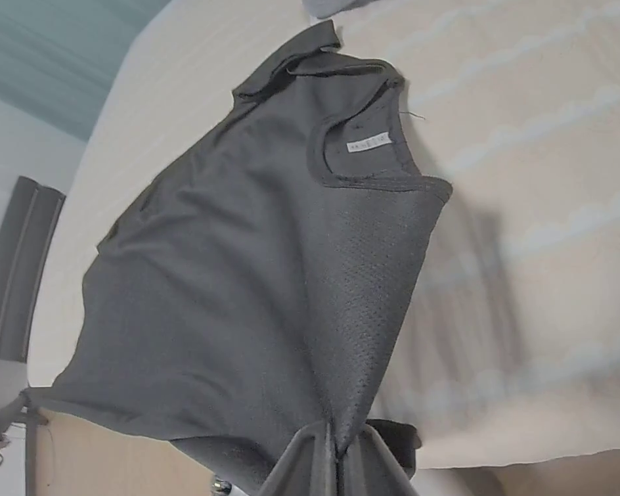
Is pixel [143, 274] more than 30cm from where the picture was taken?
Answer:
yes
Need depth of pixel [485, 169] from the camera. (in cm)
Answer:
approximately 21.7cm
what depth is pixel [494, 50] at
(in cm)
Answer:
approximately 23.8cm
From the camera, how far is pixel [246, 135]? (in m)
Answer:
approximately 0.393m
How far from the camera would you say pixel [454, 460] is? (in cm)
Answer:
approximately 18.9cm
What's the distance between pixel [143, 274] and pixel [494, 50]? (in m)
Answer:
approximately 0.479m
